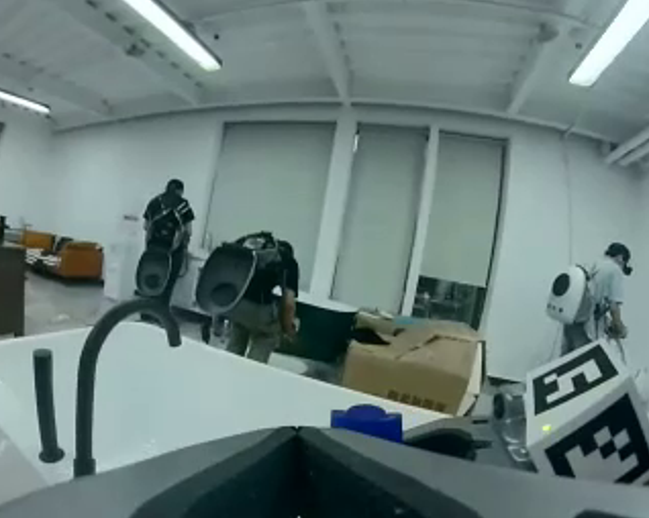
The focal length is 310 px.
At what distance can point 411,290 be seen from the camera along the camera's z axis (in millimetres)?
3501

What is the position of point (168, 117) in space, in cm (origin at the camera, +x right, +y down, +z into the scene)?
(-228.1, -216.2, 410.2)

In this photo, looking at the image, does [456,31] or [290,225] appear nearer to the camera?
[456,31]

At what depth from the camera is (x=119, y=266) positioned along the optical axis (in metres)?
3.560

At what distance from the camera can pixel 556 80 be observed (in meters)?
2.447

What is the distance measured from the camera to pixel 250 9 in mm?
2017

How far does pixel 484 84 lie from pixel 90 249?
5638 millimetres

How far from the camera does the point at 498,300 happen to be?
320.7 cm

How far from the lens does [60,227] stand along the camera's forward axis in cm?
448.7

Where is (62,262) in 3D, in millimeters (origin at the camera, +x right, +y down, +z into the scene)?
(-3820, -11, 3647)

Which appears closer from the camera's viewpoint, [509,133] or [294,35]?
[294,35]

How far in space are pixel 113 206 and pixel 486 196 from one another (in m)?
5.229

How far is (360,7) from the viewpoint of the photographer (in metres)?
2.152

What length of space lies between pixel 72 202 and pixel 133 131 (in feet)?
5.758

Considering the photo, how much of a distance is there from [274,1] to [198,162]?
7.959 ft

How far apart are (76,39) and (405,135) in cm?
388.9

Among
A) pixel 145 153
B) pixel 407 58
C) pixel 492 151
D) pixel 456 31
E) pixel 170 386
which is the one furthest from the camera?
pixel 145 153

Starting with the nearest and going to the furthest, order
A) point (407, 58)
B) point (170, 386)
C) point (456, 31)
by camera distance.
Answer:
1. point (170, 386)
2. point (456, 31)
3. point (407, 58)

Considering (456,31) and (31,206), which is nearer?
(456,31)

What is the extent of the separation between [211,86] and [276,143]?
46.91 inches

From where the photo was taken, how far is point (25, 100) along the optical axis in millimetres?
2983

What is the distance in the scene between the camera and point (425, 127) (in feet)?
11.320

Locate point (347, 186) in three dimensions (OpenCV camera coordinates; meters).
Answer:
(0.278, -0.848, 3.601)
